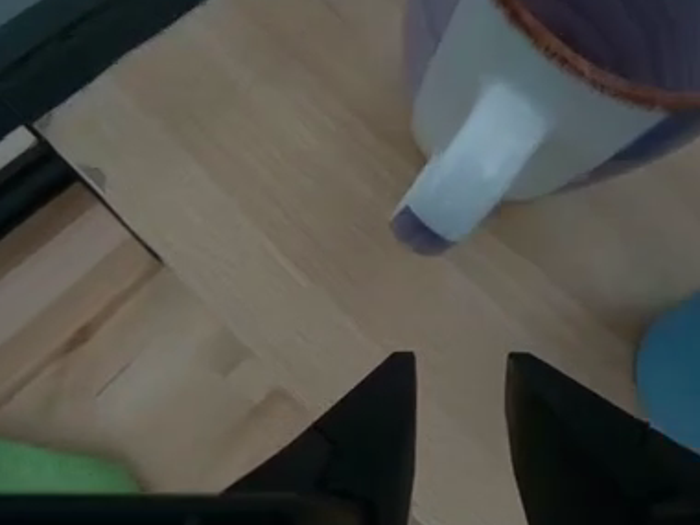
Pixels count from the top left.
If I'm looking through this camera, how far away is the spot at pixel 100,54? Roughly 0.760 metres from the viewpoint.
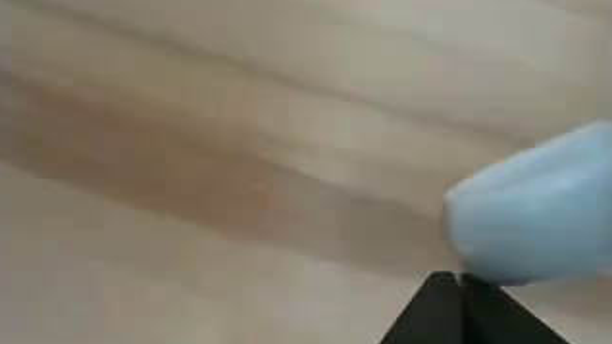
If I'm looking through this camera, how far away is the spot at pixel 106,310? Roughly 0.208 metres from the viewpoint.
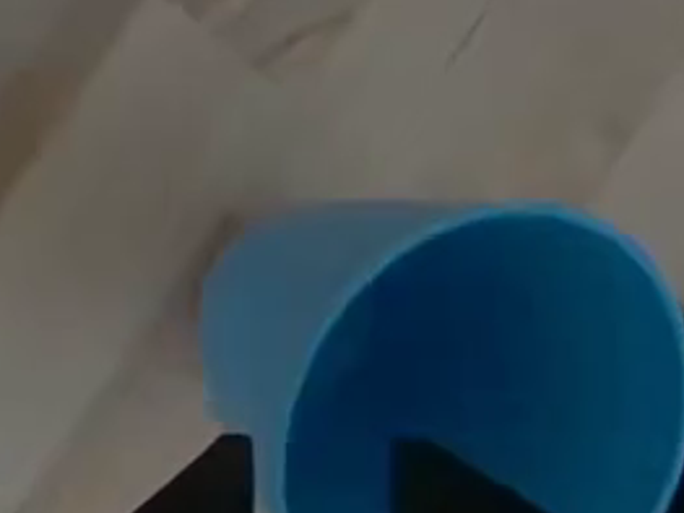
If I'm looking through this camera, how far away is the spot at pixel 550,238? Roughly 0.153 metres from the viewpoint.
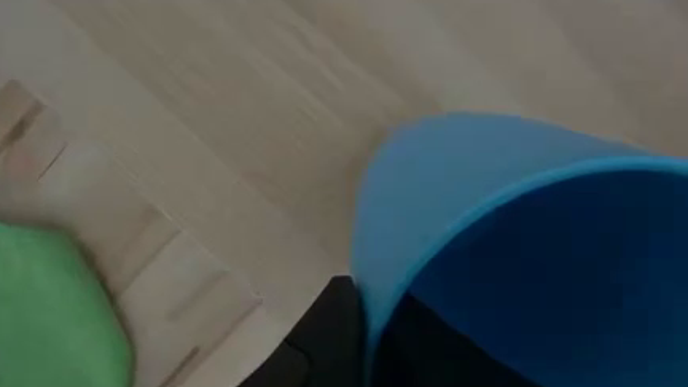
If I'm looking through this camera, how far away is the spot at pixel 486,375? Roughly 0.065 metres from the viewpoint.
